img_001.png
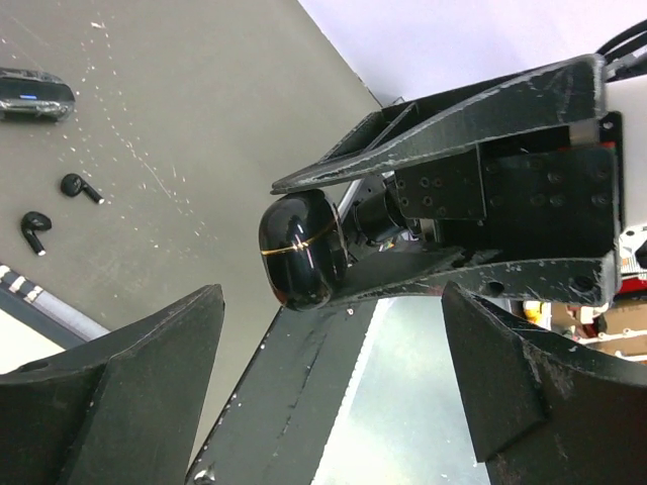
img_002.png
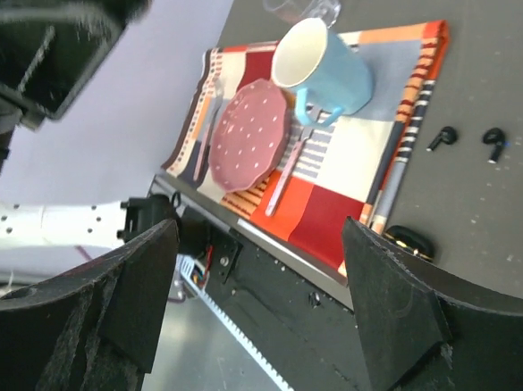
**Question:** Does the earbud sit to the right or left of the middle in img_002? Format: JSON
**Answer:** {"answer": "right"}

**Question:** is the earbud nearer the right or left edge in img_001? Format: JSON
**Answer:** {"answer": "left"}

